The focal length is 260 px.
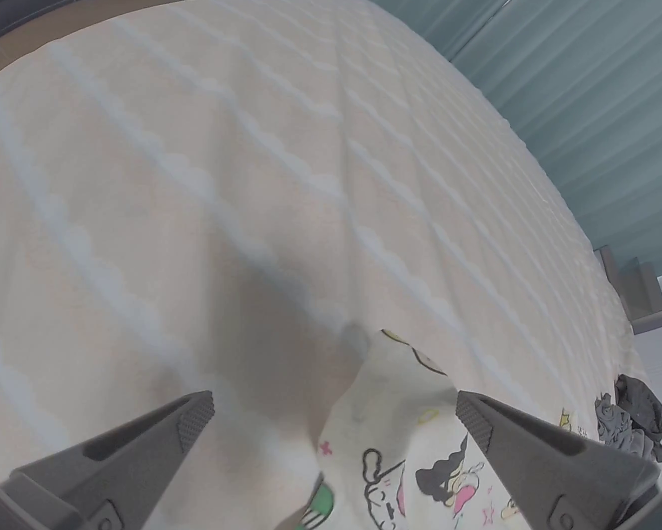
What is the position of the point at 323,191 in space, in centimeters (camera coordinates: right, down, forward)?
(-0.6, -5.6, 19.4)

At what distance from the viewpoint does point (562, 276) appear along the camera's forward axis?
425 millimetres

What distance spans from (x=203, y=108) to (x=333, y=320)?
0.622 feet

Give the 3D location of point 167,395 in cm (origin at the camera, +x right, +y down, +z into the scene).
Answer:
(-8.0, 6.3, 10.6)

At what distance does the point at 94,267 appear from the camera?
10.9 centimetres

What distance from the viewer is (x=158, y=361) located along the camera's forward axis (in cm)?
10.9

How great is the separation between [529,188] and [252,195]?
0.64m

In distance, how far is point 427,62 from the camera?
1.672 feet

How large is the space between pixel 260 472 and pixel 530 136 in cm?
137.1

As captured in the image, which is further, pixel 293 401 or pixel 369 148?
pixel 369 148

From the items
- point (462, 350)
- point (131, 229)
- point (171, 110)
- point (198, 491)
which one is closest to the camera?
point (198, 491)

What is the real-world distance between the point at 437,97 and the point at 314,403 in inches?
21.24

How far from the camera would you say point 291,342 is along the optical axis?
14.4 cm

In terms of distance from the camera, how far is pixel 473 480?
163mm

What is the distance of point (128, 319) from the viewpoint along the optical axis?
110mm

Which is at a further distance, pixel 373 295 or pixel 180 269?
pixel 373 295

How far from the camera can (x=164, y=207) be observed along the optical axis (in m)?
0.14

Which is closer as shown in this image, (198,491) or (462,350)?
(198,491)

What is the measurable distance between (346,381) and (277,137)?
0.19m

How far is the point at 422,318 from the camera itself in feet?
0.65

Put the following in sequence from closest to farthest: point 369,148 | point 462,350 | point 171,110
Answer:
1. point 171,110
2. point 462,350
3. point 369,148

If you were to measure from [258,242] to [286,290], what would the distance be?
0.03m

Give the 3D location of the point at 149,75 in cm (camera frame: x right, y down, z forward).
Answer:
(-15.7, -16.3, 16.3)
